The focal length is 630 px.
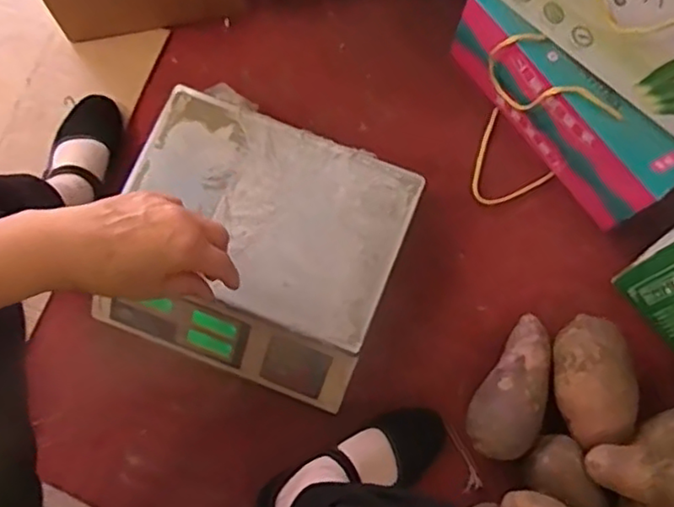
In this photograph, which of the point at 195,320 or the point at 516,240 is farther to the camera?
the point at 516,240

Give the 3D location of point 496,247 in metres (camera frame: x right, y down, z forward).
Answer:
(0.217, -0.008, 0.857)

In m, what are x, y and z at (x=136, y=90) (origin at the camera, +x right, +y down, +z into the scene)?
(-0.284, -0.231, 0.891)

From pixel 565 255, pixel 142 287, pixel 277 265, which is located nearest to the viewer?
pixel 142 287

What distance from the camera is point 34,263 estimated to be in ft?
1.252

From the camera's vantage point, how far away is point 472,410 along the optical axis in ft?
2.508

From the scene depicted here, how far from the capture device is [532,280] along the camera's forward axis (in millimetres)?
842

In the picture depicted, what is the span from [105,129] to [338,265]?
404mm

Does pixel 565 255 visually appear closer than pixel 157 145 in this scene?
No

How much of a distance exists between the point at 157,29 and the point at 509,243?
586mm

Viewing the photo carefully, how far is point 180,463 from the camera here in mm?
779

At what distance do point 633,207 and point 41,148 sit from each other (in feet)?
2.573

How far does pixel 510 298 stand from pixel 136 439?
1.697 feet

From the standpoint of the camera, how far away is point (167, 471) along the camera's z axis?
77.9 cm

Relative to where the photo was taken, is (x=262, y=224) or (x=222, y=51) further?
(x=222, y=51)

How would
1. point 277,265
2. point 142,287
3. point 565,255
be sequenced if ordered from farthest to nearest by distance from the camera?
point 565,255
point 277,265
point 142,287

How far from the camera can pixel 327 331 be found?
2.338 feet

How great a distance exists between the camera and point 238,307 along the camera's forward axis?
28.73 inches

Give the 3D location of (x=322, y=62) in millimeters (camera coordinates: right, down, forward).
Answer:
(-21, -273, 903)

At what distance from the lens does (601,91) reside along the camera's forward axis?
0.754m

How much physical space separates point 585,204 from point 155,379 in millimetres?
611

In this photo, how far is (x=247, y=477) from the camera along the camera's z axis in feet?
2.494

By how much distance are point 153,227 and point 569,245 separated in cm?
61.6
